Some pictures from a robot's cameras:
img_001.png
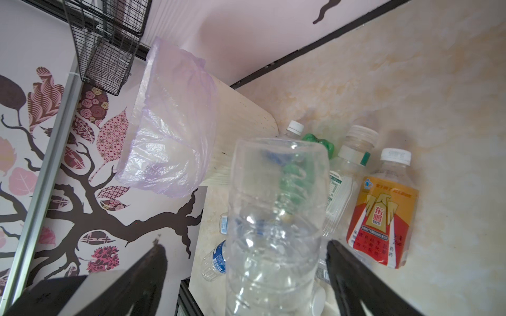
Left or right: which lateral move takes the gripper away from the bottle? Left
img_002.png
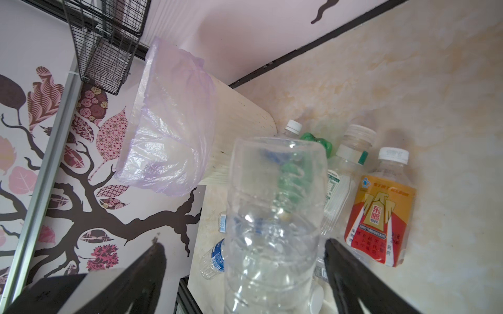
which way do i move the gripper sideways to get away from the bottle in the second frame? Left
